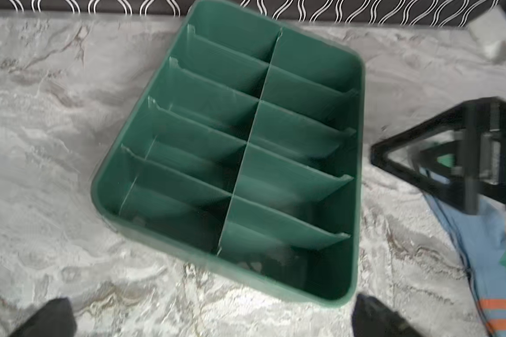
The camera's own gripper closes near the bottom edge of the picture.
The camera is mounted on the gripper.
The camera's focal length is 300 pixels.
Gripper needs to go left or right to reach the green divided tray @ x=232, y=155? right
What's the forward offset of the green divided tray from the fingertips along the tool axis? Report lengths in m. 0.234m
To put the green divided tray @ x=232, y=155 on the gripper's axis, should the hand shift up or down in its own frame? down
